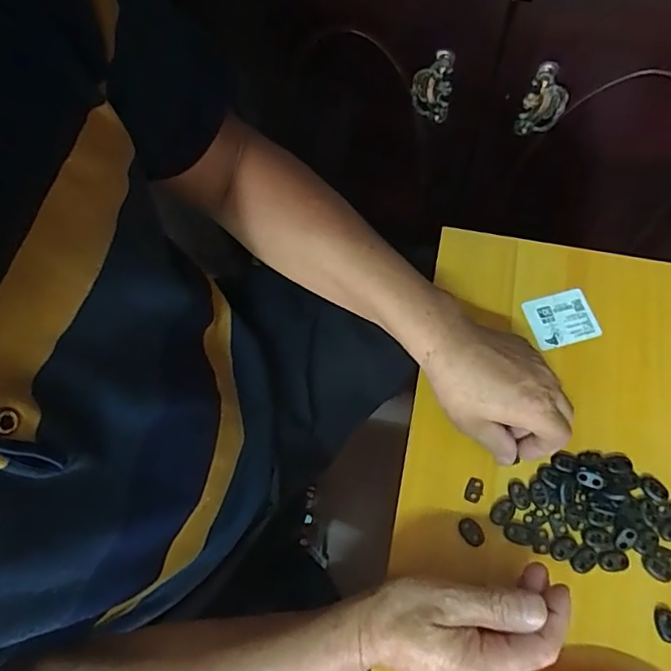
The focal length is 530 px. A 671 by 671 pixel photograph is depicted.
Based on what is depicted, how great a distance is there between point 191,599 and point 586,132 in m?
0.627

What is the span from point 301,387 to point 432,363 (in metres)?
0.178

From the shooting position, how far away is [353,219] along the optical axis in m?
0.410

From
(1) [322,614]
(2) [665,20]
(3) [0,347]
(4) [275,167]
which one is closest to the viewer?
(3) [0,347]

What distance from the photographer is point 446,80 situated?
1.793 ft

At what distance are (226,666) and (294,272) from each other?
11.03 inches

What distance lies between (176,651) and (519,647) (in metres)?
0.215

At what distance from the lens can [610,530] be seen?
0.413 m

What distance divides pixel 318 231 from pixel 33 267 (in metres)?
0.216

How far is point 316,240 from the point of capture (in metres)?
0.406

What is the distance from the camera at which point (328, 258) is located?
406mm

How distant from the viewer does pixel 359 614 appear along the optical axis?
1.154 feet

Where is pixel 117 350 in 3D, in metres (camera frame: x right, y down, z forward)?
(-0.116, 0.008, 0.285)

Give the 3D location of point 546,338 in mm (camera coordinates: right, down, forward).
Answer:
(191, 3, 485)

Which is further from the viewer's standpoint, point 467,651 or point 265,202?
point 265,202

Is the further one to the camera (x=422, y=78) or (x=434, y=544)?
(x=422, y=78)

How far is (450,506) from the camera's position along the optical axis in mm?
426

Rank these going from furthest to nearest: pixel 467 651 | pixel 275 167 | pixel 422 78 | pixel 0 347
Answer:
pixel 422 78 → pixel 275 167 → pixel 467 651 → pixel 0 347

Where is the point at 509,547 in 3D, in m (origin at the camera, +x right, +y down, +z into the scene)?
(0.135, 0.164, 0.413)

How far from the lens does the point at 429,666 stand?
1.076 feet

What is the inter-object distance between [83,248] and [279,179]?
0.611 feet

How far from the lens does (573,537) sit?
41.5 centimetres
